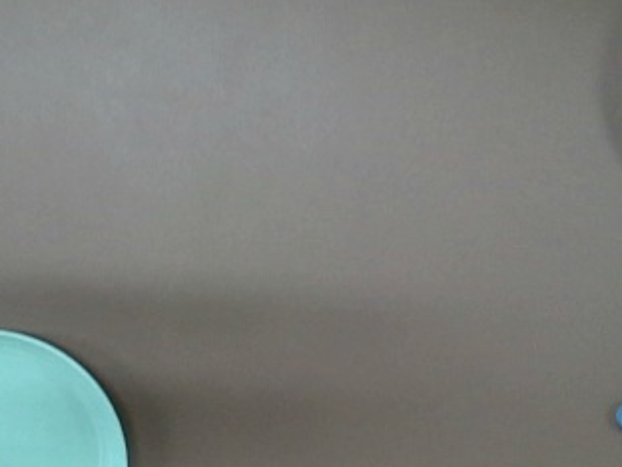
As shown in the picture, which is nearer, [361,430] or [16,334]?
[16,334]

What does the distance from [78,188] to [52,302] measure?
8.4cm

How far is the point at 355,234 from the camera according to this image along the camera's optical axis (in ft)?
1.87

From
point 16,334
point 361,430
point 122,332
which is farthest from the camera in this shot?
point 361,430

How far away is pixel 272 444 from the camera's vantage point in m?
0.57

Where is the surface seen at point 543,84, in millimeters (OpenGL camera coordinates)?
(166, 107, -585)

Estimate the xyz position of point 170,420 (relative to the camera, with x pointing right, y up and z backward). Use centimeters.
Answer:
(-10.3, -13.7, -55.7)

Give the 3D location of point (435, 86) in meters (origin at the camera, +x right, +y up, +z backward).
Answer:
(0.088, 0.105, -0.571)

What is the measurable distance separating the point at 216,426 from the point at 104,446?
82mm

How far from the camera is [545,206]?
59.3 cm

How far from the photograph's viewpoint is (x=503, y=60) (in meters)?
0.58

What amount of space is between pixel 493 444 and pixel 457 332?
9.2 cm

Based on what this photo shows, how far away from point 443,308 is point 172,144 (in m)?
0.23

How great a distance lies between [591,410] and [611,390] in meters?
0.02

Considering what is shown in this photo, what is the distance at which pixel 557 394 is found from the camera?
608mm

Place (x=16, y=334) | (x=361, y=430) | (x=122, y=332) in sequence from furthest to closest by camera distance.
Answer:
(x=361, y=430) > (x=122, y=332) > (x=16, y=334)

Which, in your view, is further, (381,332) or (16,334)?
(381,332)

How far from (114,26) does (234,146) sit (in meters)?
0.12

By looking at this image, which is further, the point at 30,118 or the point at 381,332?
the point at 381,332

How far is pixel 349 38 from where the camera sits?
55.6 cm

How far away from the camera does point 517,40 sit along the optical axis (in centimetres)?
57.8

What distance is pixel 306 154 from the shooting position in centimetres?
55.8

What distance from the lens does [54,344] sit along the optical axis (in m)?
0.54
